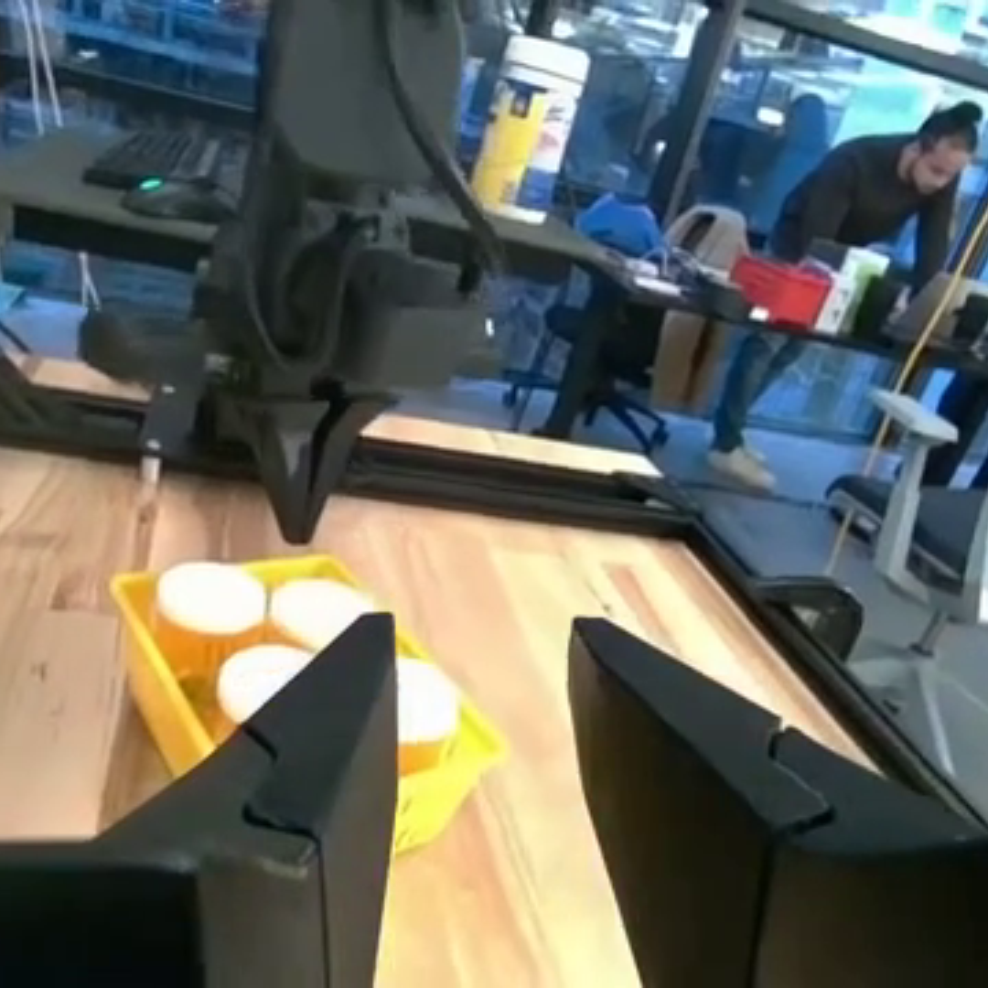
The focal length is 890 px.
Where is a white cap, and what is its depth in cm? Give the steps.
Pixel: (209, 591)
Endpoints: (157, 599), (264, 599)
Apparent span = 264 − 157 = 107 px
Real span ≈ 4.3 cm
Depth = focal length × real span / apparent span = 890 × 4.3 / 107 = 35.8 cm
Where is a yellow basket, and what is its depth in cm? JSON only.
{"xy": [434, 791], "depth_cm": 33.8}
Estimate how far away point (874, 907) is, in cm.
4.8
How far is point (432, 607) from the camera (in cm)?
53.5
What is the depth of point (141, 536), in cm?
52.7
